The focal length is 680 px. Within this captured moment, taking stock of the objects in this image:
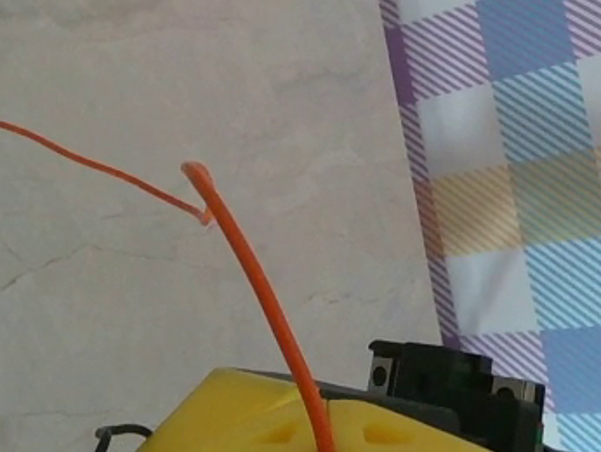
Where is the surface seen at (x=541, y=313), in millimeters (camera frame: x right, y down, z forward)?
(249, 90, 704)

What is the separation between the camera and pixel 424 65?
29.20 inches

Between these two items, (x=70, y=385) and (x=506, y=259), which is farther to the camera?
(x=506, y=259)

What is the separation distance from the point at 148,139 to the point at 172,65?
0.056 m

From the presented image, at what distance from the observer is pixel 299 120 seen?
530 mm

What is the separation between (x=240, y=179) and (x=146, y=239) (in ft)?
0.313

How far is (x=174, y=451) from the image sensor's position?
0.451ft

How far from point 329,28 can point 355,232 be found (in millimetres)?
179

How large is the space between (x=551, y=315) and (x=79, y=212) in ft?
1.695

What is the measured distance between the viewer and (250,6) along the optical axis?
0.497m

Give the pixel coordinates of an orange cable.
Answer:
(256, 284)

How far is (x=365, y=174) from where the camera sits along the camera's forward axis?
0.605 m

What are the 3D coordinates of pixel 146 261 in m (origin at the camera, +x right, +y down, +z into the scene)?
(-0.085, 0.019, 0.384)

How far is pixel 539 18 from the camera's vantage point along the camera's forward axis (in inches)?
26.34

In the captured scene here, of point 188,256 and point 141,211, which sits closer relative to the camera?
point 141,211

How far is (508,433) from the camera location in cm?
16.3

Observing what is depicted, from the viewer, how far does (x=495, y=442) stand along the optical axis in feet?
0.538

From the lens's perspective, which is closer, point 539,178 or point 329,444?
point 329,444
